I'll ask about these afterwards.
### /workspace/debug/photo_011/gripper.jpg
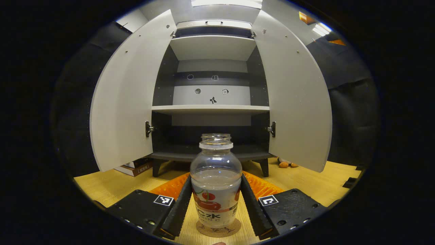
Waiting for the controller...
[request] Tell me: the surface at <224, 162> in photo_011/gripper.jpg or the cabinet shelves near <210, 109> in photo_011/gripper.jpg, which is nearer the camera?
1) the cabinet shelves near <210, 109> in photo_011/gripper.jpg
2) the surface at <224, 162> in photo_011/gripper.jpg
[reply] 2
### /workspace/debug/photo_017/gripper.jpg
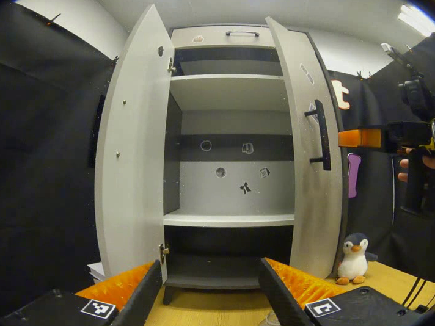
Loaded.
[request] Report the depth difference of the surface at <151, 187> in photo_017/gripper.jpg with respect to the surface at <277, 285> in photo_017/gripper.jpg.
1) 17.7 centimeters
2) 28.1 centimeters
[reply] 2
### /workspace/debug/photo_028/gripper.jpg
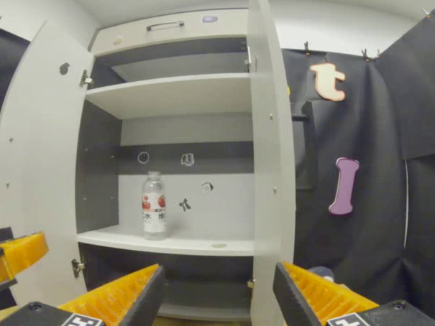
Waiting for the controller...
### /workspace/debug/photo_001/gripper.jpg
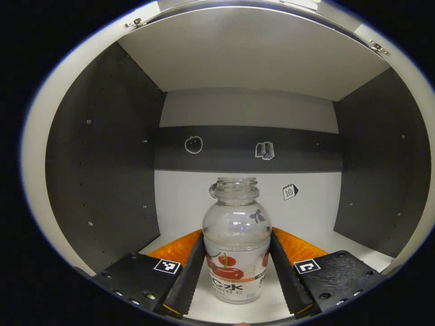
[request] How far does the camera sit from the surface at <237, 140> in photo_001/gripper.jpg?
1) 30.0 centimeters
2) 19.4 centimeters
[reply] 1
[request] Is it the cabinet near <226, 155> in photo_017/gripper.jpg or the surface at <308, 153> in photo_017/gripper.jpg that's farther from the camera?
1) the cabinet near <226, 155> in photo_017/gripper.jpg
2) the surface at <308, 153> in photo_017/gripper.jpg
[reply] 1
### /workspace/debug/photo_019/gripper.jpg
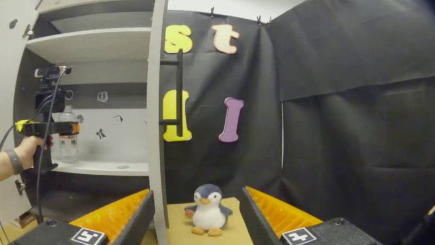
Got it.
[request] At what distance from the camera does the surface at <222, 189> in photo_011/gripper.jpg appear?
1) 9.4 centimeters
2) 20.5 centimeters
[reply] 1
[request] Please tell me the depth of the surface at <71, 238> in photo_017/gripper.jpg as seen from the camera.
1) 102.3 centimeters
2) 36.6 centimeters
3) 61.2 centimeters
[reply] 3
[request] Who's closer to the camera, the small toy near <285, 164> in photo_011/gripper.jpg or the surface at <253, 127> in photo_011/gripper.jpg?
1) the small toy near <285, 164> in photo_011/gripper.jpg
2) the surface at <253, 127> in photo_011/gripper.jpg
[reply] 1
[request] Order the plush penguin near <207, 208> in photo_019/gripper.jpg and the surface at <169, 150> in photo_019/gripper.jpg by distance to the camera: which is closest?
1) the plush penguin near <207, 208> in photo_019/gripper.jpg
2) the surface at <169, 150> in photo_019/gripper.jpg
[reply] 1
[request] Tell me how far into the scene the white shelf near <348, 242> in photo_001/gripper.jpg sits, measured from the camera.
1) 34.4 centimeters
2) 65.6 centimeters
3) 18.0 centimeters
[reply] 3
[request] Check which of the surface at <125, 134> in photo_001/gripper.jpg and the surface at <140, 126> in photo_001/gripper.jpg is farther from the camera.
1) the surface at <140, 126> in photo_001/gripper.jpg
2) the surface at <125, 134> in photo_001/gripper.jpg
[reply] 1
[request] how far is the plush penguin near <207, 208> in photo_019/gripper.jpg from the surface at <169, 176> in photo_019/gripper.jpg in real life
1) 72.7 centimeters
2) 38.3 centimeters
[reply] 2
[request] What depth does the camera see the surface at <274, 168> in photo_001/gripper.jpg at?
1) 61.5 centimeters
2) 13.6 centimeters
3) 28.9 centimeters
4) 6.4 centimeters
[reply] 3
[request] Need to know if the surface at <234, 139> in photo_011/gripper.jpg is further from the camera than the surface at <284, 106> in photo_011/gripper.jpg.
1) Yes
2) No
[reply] 1
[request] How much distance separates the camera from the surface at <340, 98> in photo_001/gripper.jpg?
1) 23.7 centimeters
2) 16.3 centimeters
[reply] 1
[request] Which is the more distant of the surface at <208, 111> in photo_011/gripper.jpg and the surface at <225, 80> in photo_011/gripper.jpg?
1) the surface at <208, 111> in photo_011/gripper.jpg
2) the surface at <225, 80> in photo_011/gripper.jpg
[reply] 2
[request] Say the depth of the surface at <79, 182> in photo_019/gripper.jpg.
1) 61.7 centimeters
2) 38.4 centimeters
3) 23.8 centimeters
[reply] 1
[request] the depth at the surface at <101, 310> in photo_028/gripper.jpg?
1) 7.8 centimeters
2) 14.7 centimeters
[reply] 1
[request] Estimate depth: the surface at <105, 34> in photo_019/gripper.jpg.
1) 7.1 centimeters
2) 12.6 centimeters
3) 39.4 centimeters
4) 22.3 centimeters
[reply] 3
